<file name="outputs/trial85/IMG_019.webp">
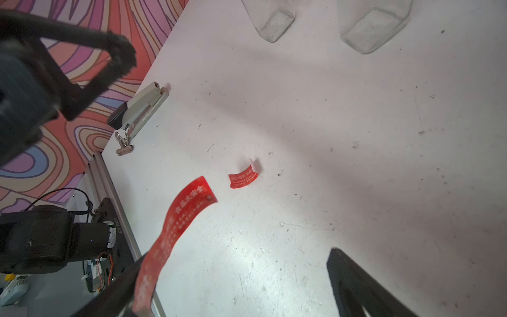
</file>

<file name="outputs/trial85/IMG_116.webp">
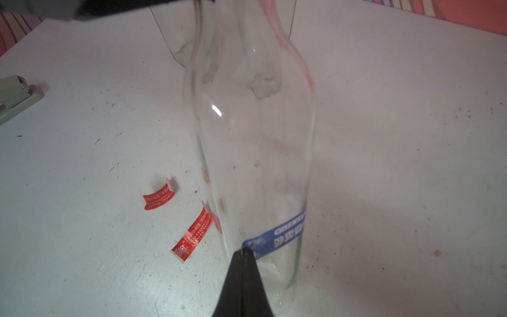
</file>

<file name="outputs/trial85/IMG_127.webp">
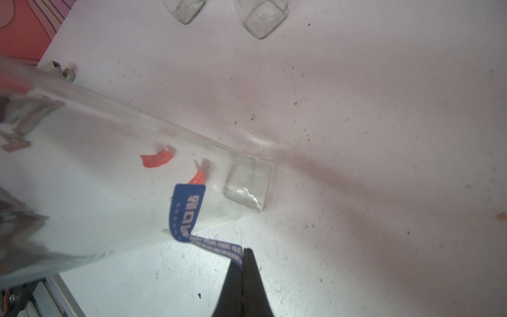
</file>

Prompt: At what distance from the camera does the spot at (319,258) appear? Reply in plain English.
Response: About 172 millimetres.

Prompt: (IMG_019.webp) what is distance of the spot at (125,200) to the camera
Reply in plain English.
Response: Roughly 397 millimetres.

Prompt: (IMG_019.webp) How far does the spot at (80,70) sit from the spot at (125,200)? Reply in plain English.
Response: Approximately 345 millimetres.

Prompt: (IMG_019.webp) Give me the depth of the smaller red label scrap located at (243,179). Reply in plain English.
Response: Looks like 249 millimetres.

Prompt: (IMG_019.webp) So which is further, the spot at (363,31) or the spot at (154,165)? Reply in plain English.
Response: Probably the spot at (154,165).

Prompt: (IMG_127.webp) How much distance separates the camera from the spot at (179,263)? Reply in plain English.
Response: I'd say 212 millimetres.

